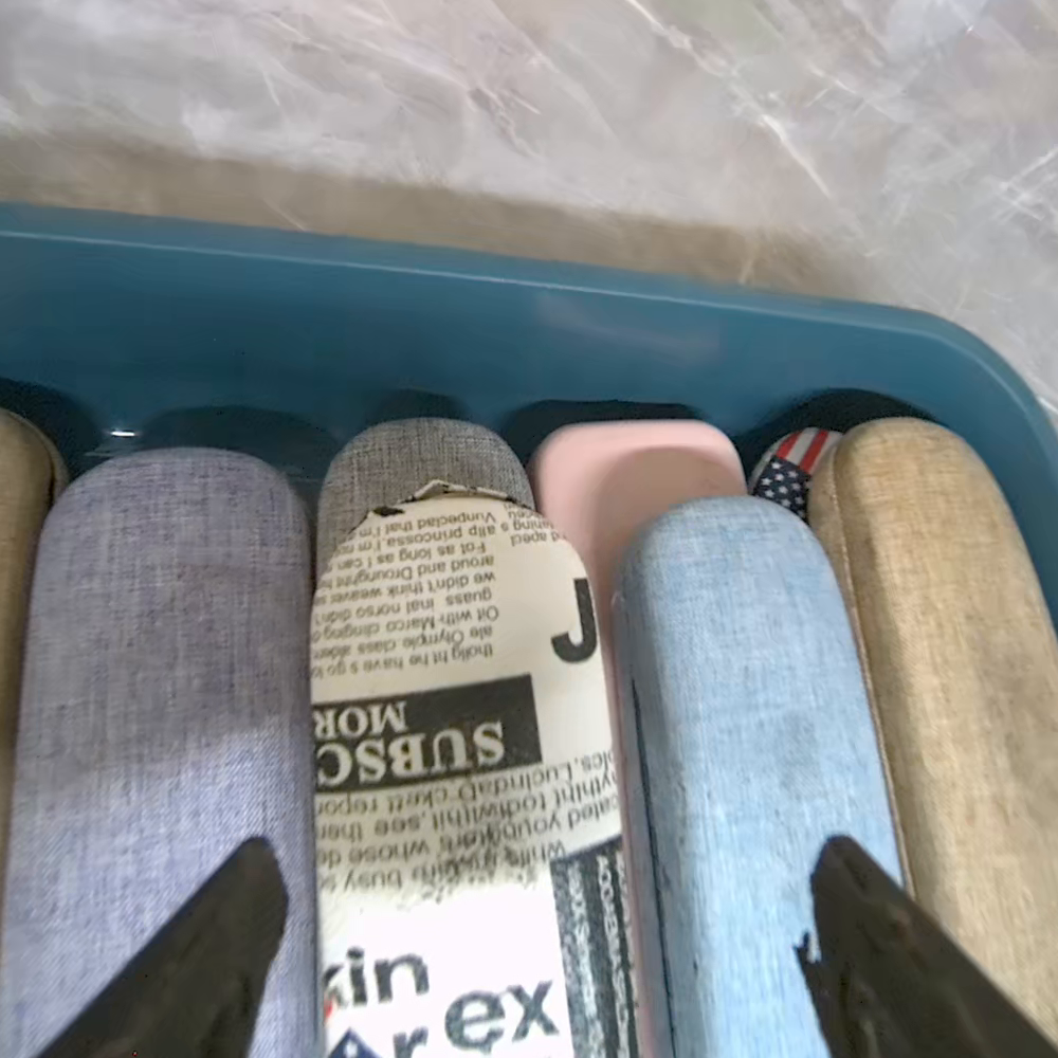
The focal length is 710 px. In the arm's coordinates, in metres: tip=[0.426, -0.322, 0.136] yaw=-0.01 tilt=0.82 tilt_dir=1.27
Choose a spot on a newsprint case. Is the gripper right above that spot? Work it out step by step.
Newsprint case: pixel (459, 731)
Where the gripper would land: (478, 836)
Error right in the picture ~ -0.004 m
Error up in the picture ~ 0.017 m
Picture right, in the arm's axes = (cos(yaw), sin(yaw)) = (cos(-0.01), sin(-0.01)) = (1.000, -0.010)
Picture up, in the arm's axes = (-sin(yaw), cos(yaw)) = (0.010, 1.000)
Move = error right * picture right + error up * picture up = -0.004 * (1.000, -0.010) + 0.017 * (0.010, 1.000) = (-0.004, 0.017) m
New position = tip + move = (0.426, -0.322) + (-0.004, 0.017) = (0.422, -0.305) m
Length of the move = sqrt((-0.004)**2 + 0.017**2) = 0.017 m
Lined up (within 0.02 m)? 0.017 < 0.02, so yes
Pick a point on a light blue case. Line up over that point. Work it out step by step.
Light blue case: pixel (743, 731)
Where the gripper would land: (478, 836)
Error right in the picture ~ 0.063 m
Error up in the picture ~ 0.017 m
Picture right, in the arm's axes = (cos(yaw), sin(yaw)) = (cos(-0.01), sin(-0.01)) = (1.000, -0.010)
Picture up, in the arm's axes = (-sin(yaw), cos(yaw)) = (0.010, 1.000)
Move = error right * picture right + error up * picture up = 0.063 * (1.000, -0.010) + 0.017 * (0.010, 1.000) = (0.063, 0.016) m
New position = tip + move = (0.426, -0.322) + (0.063, 0.016) = (0.489, -0.306) m
Length of the move = sqrt(0.063**2 + 0.016**2) = 0.065 m
Already lined up (within 0.02 m)? 0.065 >= 0.02, so no
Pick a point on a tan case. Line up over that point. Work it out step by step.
Tan case: pixel (976, 711)
Where the gripper would land: (478, 836)
Error right in the picture ~ 0.126 m
Error up in the picture ~ 0.021 m
Picture right, in the arm's axes = (cos(yaw), sin(yaw)) = (cos(-0.01), sin(-0.01)) = (1.000, -0.010)
Picture up, in the arm's axes = (-sin(yaw), cos(yaw)) = (0.010, 1.000)
Move = error right * picture right + error up * picture up = 0.126 * (1.000, -0.010) + 0.021 * (0.010, 1.000) = (0.126, 0.020) m
New position = tip + move = (0.426, -0.322) + (0.126, 0.020) = (0.552, -0.302) m
Length of the move = sqrt(0.126**2 + 0.020**2) = 0.128 m
Already lined up (within 0.02 m)? 0.128 >= 0.02, so no
